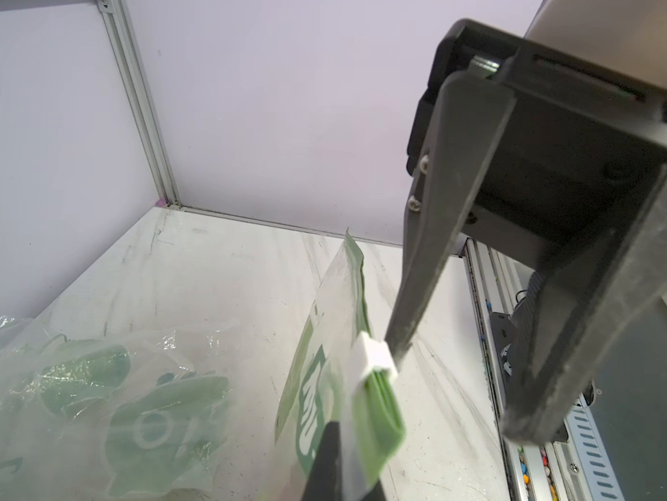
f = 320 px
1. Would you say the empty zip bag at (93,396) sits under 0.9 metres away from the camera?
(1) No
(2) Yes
2
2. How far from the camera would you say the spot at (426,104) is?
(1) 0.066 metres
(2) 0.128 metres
2
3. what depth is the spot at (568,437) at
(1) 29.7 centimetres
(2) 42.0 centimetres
2
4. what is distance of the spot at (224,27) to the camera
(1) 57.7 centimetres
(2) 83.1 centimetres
1
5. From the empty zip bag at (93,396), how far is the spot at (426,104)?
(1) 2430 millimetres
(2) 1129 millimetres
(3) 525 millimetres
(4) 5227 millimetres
3
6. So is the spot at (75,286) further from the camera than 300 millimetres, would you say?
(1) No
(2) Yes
2
